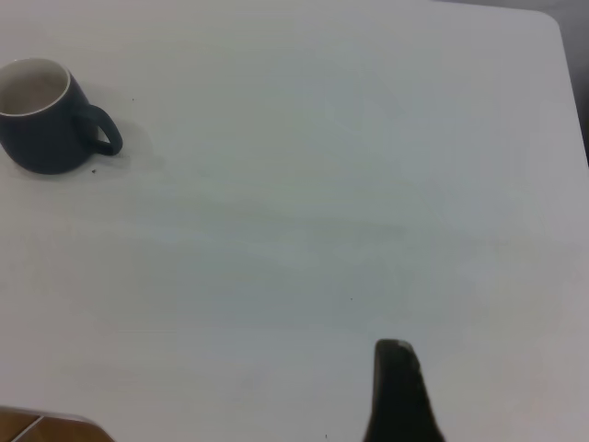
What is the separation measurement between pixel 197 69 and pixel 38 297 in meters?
0.300

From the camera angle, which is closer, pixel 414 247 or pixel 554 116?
pixel 414 247

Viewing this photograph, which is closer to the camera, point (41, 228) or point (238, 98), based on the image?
point (41, 228)

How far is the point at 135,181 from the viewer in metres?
0.554

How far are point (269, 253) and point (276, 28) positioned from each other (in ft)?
0.994

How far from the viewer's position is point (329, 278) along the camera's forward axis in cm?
50.1

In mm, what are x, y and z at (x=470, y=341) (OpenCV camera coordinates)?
(152, 97, 474)

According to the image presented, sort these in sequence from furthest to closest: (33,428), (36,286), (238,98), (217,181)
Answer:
(238,98) > (217,181) > (36,286) > (33,428)

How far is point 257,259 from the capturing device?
511 mm

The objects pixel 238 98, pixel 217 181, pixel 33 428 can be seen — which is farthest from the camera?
pixel 238 98

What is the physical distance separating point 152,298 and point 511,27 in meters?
0.519

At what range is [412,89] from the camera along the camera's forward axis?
619mm

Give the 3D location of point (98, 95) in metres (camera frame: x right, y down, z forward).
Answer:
(-0.207, -0.141, 0.611)

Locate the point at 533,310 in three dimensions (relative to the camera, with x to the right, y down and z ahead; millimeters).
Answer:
(211, 74, 488)

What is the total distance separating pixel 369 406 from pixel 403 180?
225 mm

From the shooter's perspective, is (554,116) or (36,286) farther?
(554,116)

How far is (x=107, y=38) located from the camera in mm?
655

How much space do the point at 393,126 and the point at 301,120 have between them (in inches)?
3.83

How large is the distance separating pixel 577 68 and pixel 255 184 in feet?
1.686

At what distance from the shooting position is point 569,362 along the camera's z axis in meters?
0.465

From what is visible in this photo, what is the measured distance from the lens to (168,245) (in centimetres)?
51.8

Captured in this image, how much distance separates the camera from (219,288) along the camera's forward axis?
0.496 meters

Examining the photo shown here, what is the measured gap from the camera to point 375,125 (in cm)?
59.3
